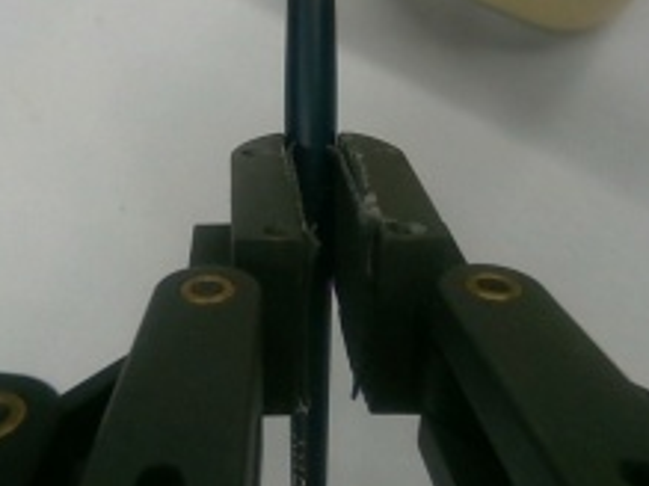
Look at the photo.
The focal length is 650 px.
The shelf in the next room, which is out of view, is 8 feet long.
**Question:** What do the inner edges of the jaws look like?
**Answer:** Rough and frayed, with pale scuffs.

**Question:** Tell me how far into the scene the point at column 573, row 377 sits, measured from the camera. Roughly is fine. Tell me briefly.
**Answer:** 6 cm.

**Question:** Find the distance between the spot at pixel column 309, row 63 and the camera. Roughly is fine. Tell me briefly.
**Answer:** Maybe 10 cm.

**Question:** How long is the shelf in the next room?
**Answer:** The shelf in the next room is 8 feet long.

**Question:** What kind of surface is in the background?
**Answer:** A plain white or light grey surface.

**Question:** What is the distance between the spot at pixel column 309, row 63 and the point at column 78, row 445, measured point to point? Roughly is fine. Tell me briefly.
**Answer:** approx 6 cm

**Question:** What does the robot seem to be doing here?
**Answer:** It seems to be gripping, or about to grip, a thin dark rod between its two jaws.

